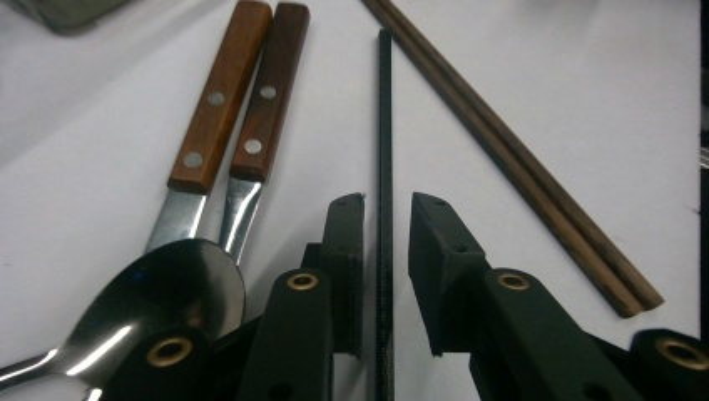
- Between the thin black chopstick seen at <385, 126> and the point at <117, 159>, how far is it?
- around 4.0 inches
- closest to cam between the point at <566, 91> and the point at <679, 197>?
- the point at <679, 197>
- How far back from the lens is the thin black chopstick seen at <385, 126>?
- around 5.9 inches
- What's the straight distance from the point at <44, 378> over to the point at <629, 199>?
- around 8.2 inches
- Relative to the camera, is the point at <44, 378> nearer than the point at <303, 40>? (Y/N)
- Y
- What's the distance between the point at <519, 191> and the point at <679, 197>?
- around 3.0 inches
